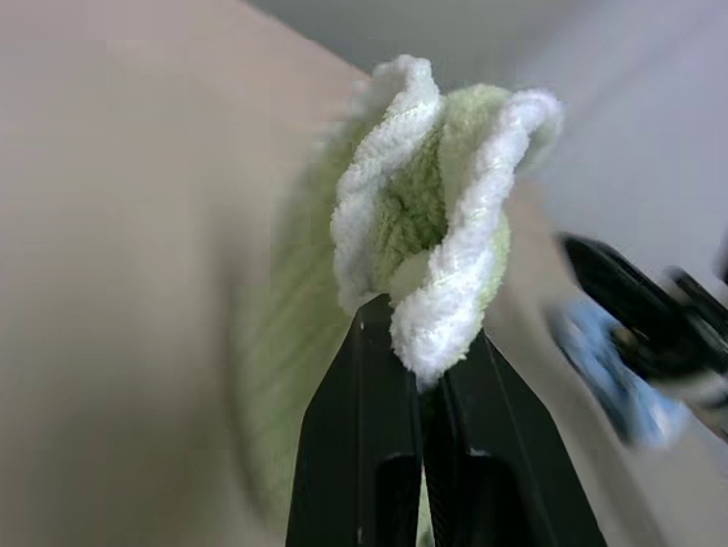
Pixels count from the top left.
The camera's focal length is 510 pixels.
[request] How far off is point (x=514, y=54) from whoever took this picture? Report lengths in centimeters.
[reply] around 85.8 centimeters
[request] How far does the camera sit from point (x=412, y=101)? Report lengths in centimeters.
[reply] around 9.3 centimeters
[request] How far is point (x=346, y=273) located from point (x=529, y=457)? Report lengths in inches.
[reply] around 2.1 inches
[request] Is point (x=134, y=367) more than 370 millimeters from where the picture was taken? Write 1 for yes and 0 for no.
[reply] 0
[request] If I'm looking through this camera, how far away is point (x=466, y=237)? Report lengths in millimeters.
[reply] around 67 millimeters
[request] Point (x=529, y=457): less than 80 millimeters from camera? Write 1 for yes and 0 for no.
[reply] 1
